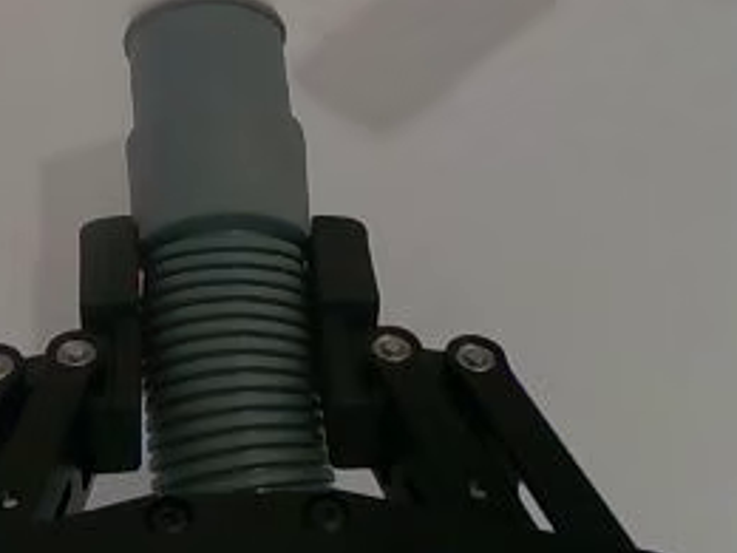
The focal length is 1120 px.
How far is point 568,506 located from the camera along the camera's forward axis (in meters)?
0.12

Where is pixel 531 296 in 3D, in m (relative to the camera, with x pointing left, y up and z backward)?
(-0.028, -0.003, -0.209)

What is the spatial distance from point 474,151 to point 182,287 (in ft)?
0.30

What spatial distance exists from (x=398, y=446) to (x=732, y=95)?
12.4cm

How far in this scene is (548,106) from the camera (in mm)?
226

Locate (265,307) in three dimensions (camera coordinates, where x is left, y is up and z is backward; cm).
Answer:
(1.4, -0.4, -14.6)

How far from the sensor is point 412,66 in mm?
231

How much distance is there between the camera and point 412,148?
223 millimetres

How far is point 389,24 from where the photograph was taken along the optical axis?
9.30 inches

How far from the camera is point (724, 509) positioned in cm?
19.3

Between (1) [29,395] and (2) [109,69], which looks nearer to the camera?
(1) [29,395]

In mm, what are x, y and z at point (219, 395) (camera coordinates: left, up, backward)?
(19, -15, -142)

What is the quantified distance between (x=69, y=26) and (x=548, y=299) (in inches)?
4.67

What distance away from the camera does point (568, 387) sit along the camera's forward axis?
202 mm

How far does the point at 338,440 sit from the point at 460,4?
0.12 metres

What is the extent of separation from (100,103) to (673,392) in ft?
0.41

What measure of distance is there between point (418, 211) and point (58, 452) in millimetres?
108

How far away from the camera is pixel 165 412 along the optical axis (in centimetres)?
14.3

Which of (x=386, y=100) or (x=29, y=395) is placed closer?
(x=29, y=395)

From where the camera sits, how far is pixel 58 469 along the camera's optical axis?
4.84 inches
